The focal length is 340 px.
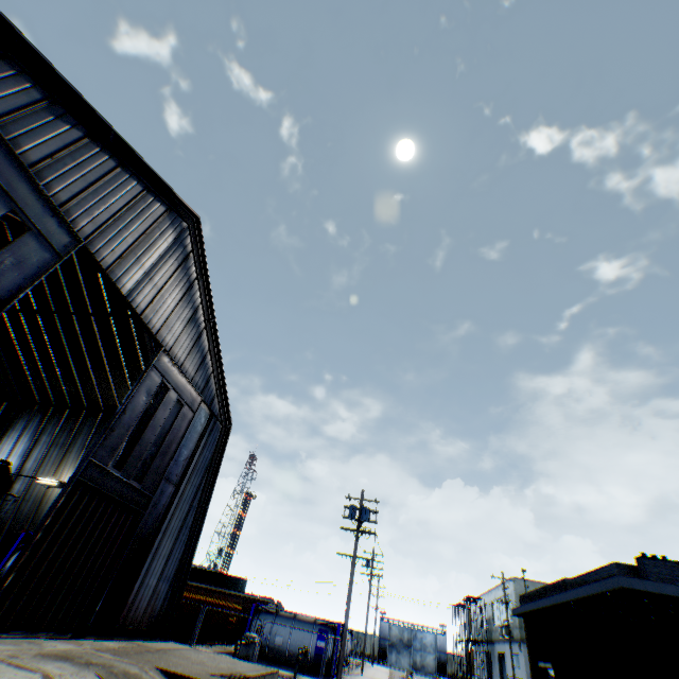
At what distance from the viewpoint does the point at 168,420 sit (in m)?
17.0

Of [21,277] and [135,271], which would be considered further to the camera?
[135,271]

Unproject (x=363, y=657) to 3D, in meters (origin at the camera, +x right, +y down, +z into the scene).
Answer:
(2.18, 29.04, 31.03)

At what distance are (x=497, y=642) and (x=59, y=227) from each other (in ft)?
185

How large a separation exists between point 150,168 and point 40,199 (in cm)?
509

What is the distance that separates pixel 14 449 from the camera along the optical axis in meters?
24.2

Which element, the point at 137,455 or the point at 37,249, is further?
the point at 137,455

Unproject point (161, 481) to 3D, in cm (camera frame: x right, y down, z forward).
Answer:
(-863, 688, 1648)

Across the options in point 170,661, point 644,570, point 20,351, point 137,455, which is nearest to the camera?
point 170,661

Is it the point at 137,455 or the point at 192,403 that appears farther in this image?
the point at 192,403

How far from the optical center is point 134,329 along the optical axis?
2144 centimetres

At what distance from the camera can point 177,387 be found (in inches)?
683

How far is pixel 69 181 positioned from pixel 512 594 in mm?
48241

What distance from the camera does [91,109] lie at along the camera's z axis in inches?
466

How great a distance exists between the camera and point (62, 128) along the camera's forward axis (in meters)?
11.2

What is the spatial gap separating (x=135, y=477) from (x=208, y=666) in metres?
7.82

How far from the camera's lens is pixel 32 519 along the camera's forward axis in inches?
848

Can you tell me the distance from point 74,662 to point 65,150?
1527cm

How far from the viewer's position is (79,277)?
20.9m

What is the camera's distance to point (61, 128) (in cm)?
1117

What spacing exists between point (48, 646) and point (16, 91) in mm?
16422

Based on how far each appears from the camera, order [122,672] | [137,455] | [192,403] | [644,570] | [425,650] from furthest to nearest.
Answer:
[425,650]
[644,570]
[192,403]
[137,455]
[122,672]

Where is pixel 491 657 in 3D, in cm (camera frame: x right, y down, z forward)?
(1885, 3934, 4203)
